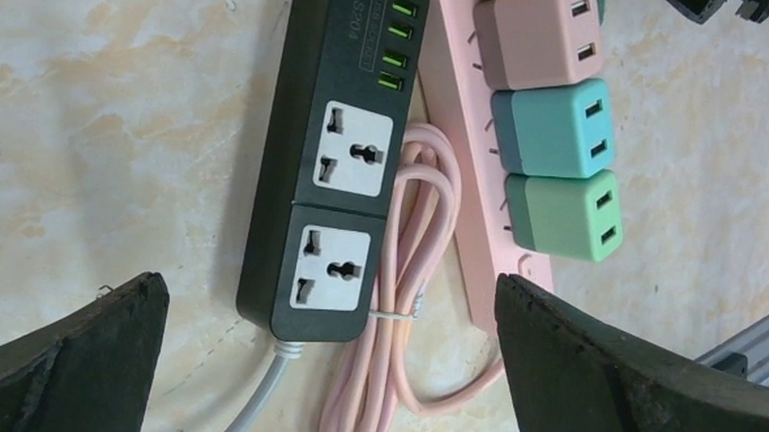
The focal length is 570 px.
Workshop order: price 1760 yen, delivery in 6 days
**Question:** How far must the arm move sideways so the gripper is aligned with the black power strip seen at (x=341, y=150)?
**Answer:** 5mm right.

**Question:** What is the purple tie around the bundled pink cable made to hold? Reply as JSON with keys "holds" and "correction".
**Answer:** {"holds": "the coiled pink cable", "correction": "the tie is whitish, not purple"}

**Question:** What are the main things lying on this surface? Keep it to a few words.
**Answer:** Power strips, plug adapters and cables

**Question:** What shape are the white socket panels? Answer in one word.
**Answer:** Square

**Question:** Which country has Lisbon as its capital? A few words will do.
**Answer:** Portugal

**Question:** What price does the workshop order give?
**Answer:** 1760 yen

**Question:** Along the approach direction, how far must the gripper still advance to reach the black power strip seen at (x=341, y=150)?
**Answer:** 84mm.

